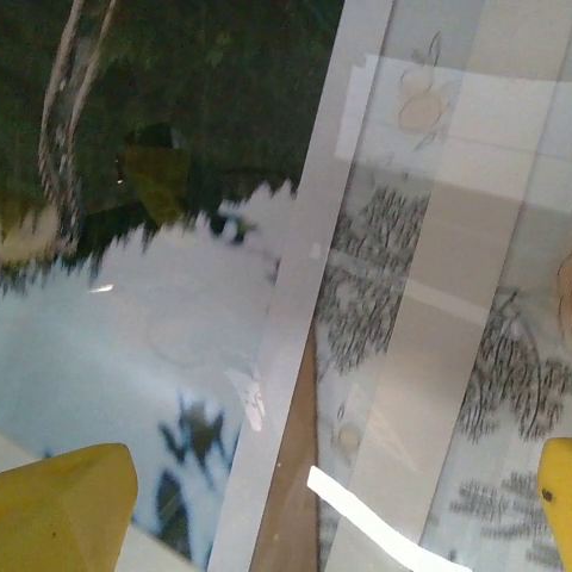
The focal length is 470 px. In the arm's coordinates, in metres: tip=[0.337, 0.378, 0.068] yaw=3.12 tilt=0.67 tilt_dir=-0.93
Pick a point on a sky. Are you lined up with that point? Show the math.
Sky: at (125, 310)
Where the gripper would land if lowered straight down: (408, 415)
Offset right in the image: about -0.113 m
Offset up in the image: about 0.034 m
Image right, in the arm's axes = (cos(yaw), sin(yaw)) = (cos(3.12), sin(3.12)) = (-1.000, 0.022)
Image up, in the arm's axes = (-sin(yaw), cos(yaw)) = (-0.022, -1.000)
Move = offset right * image right + offset up * image up = -0.113 * (-1.000, 0.022) + 0.034 * (-0.022, -1.000) = (0.112, -0.036) m
Target = tip + move = (0.337, 0.378) + (0.112, -0.036) = (0.449, 0.342) m
Distance to move = sqrt(0.112^2 + (-0.036)^2) = 0.118 m
Lined up (within 0.02 m)? 0.118 >= 0.02, so no
